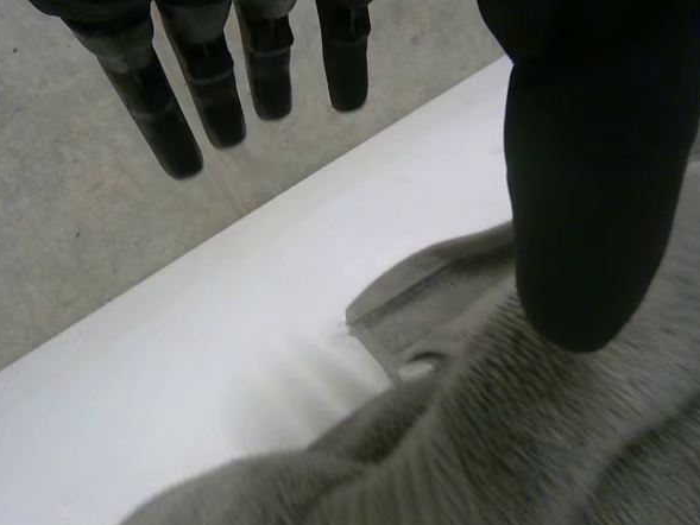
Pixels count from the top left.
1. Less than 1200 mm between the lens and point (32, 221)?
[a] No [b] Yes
[b] Yes
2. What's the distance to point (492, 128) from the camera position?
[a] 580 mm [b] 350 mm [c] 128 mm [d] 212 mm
[a] 580 mm
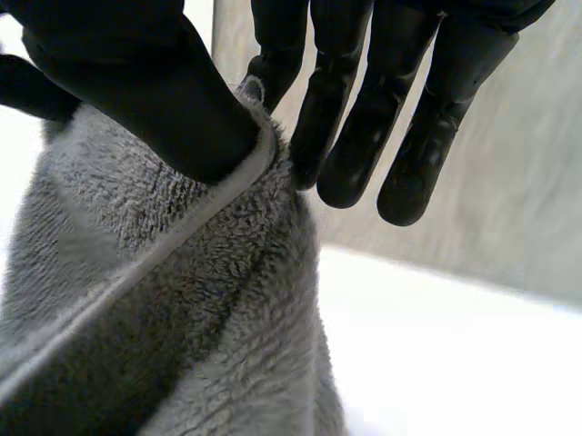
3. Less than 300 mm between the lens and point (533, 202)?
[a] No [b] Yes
[a] No
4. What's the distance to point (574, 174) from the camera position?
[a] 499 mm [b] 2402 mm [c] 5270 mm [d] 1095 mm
[a] 499 mm
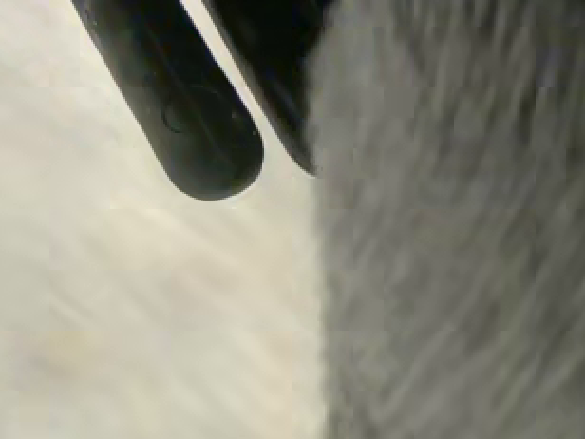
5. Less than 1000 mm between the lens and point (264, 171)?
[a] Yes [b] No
[a] Yes
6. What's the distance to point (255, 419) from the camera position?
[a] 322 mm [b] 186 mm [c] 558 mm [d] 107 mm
[c] 558 mm
